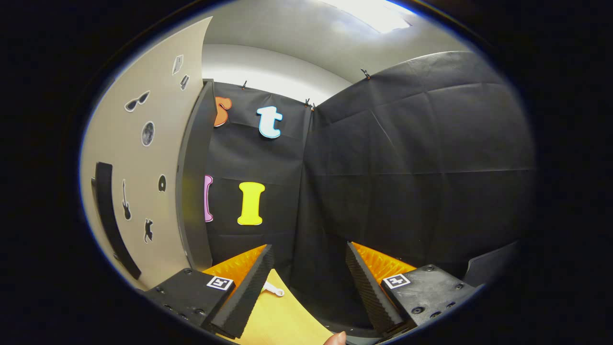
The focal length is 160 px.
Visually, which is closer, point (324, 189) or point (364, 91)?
point (364, 91)

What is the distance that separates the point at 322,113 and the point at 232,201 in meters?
0.982

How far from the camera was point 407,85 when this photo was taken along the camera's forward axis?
1.607 feet

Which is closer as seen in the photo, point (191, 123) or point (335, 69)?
point (191, 123)

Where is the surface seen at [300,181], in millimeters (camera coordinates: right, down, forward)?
(-53, 48, 1218)

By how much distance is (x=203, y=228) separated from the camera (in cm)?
52.8

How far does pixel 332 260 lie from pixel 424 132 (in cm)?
97.1

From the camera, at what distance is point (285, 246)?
44.60 inches

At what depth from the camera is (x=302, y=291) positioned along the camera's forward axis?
102.9 cm

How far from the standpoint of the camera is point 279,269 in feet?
3.585

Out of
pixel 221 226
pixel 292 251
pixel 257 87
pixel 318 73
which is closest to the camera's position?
pixel 221 226

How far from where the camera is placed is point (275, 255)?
3.531 feet

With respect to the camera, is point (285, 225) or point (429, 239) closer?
point (429, 239)

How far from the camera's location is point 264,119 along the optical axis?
101.4 cm

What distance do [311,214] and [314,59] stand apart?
87.02 inches

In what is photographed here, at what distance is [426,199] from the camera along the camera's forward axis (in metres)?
0.442

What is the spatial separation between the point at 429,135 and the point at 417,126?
6.9 cm

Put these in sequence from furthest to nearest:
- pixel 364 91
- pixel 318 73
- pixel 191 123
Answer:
1. pixel 318 73
2. pixel 364 91
3. pixel 191 123

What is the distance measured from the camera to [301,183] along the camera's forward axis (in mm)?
1209

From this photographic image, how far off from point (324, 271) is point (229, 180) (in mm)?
961

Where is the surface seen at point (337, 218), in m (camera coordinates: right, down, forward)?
(0.174, 0.272, 0.833)

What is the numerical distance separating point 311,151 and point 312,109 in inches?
19.84

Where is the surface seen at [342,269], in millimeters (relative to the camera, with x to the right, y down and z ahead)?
(223, 668, 786)
